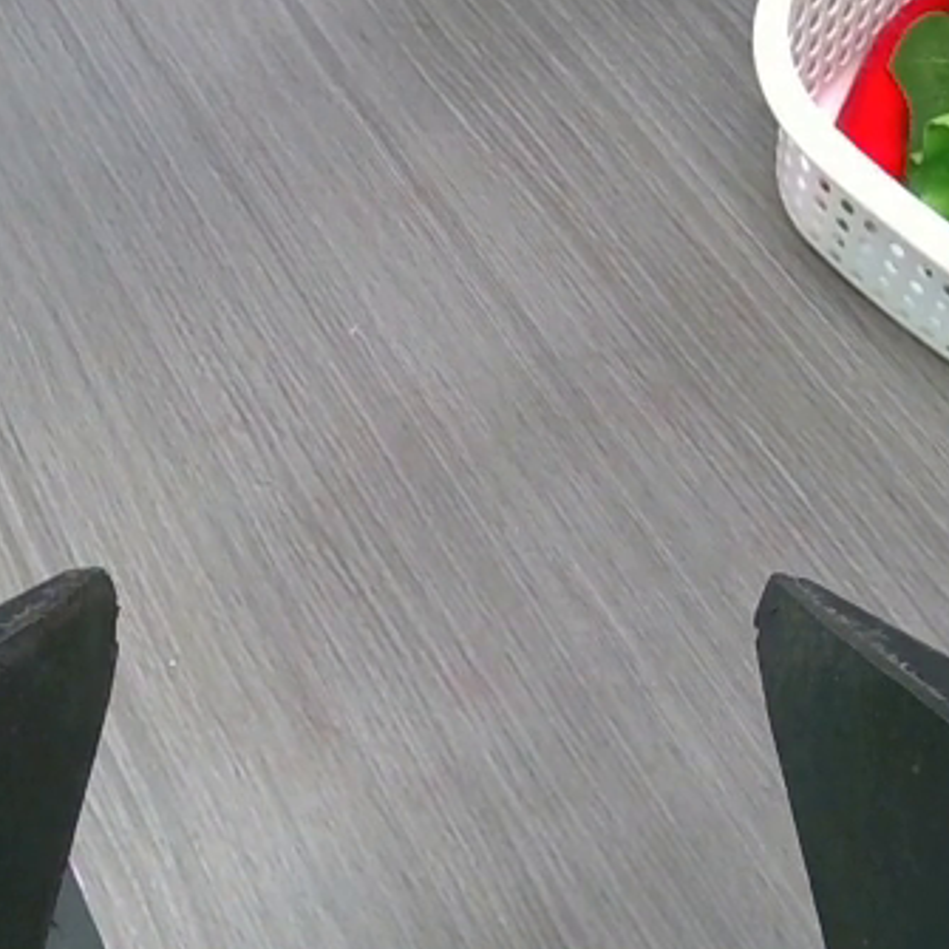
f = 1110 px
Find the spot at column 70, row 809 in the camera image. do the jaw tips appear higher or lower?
The jaw tips are higher in the camera image.
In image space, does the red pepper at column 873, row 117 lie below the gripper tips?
No.
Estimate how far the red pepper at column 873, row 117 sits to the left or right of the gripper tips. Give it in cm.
My estimate is 16.3 centimeters to the right.
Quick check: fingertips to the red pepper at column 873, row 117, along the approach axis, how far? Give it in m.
Looks like 0.293 meters.
